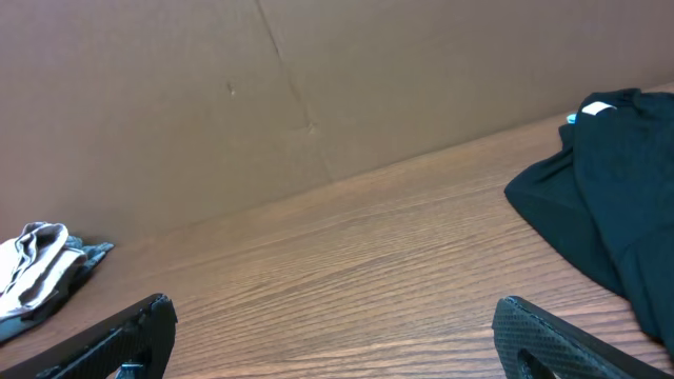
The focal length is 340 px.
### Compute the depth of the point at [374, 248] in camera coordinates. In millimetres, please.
Estimated at 426 millimetres.

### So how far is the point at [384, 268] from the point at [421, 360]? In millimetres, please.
About 123 millimetres, straight-line.

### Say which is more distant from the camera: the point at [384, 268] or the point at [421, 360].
The point at [384, 268] is the farther one.

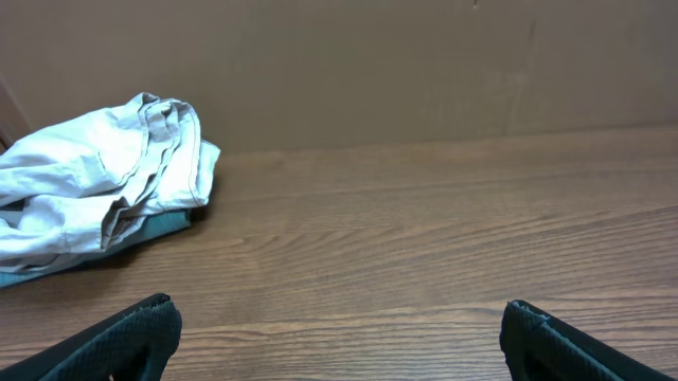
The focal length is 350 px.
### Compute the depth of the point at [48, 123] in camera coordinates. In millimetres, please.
Estimated at 556 millimetres.

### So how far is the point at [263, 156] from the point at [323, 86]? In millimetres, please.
About 158 millimetres, straight-line.

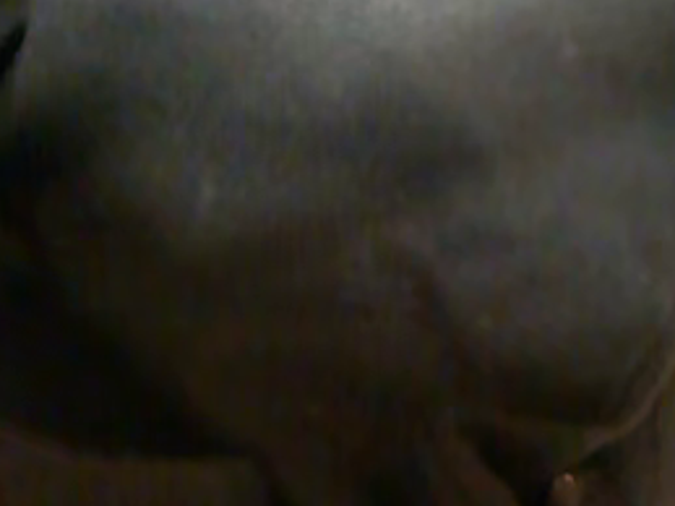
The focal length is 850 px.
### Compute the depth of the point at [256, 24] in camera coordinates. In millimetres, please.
Estimated at 134 millimetres.

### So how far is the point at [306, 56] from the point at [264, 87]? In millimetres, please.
About 8 millimetres, straight-line.

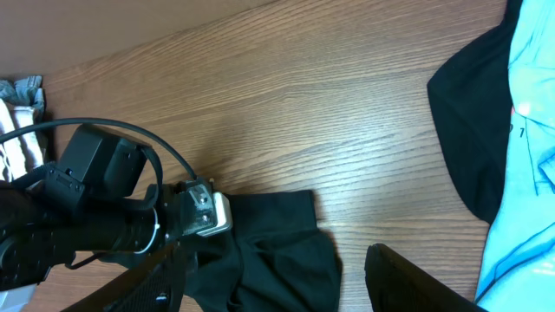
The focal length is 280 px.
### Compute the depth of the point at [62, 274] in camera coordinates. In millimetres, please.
Estimated at 593 millimetres.

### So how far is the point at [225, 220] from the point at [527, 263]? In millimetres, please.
About 361 millimetres, straight-line.

